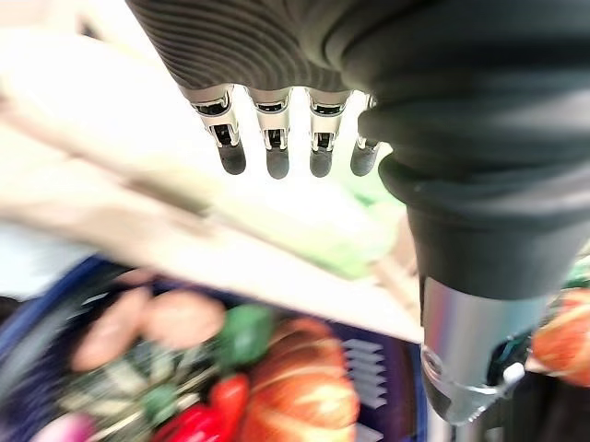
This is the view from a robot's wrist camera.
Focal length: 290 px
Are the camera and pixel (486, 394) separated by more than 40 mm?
yep
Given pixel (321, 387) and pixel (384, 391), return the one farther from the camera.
That's pixel (384, 391).
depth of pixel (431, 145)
Around 49 mm.
